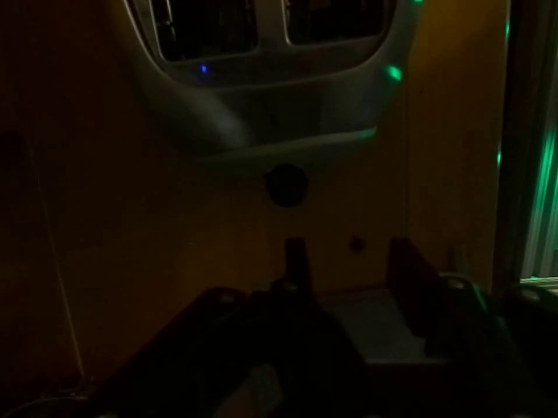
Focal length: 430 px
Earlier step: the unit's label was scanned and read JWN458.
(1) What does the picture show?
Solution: A very dark scene with a rounded metallic-looking unit against a brown panel, small blue and green lights, and dark gripper parts in the foreground.
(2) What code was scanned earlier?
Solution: JWN458
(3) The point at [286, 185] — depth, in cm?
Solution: 20.8
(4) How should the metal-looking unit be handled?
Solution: Approach it slowly and avoid bumping its casing, since the light is very dim.
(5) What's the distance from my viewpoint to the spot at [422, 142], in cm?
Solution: 35.9
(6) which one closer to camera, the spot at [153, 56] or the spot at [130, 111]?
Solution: spot at [153, 56]
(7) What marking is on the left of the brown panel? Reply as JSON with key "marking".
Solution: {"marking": "thin pale line"}
